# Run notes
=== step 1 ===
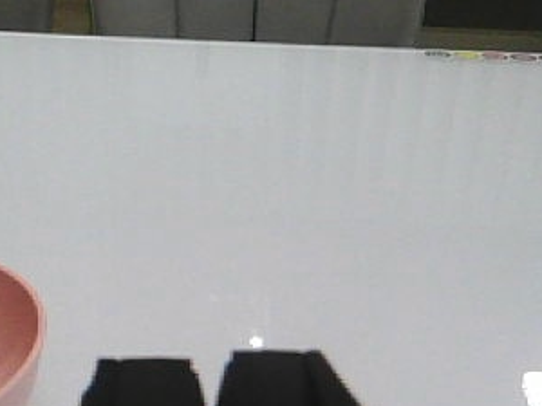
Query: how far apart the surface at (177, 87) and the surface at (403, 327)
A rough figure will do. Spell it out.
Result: thirty-seven centimetres
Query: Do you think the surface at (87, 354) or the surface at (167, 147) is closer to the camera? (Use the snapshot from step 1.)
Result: the surface at (87, 354)
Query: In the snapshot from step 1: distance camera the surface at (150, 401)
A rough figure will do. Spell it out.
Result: eleven centimetres
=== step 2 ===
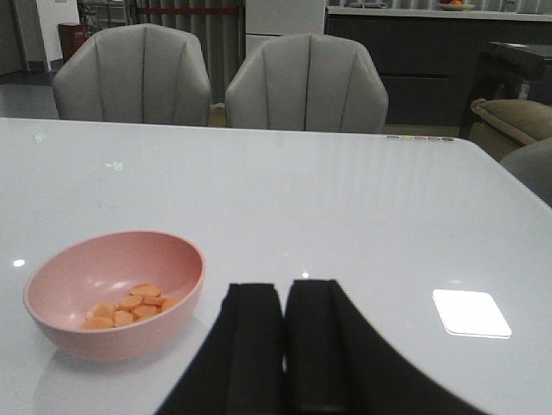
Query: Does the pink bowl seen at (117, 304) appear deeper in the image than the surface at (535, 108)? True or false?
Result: false
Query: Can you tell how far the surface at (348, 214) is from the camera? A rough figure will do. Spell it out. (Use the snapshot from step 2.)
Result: fifty-seven centimetres
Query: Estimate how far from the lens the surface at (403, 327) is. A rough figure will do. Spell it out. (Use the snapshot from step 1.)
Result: forty-seven centimetres
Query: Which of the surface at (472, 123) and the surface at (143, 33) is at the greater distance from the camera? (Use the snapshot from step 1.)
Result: the surface at (143, 33)
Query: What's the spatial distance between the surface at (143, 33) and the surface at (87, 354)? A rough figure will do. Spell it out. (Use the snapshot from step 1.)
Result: ninety centimetres
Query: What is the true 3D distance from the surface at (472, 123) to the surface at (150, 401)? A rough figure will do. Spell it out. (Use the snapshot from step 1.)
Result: sixty-six centimetres
